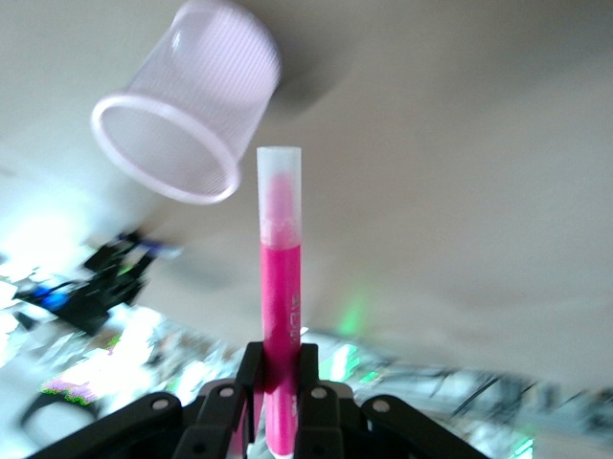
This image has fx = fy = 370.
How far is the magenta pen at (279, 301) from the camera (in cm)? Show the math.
Actual span ≈ 1.4 cm
Edges: (263, 302), (300, 301)
Span in pixels = √((300 − 263)² + (302 − 301)²) = 37 px
Depth = focal length × actual span / span in pixels = 370 × 1.4 / 37 = 14.0 cm
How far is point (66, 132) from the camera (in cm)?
39.2
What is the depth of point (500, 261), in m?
0.370
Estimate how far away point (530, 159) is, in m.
0.253
